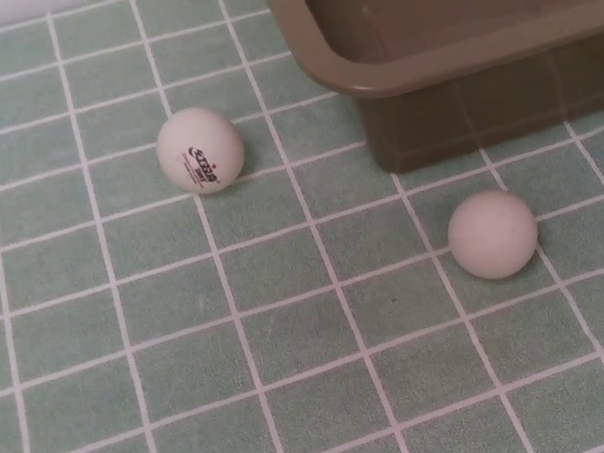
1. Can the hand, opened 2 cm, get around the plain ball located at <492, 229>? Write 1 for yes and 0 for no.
0
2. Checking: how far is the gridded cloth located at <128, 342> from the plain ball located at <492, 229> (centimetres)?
About 16.8 cm
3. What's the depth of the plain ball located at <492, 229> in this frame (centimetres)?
About 34.7 cm
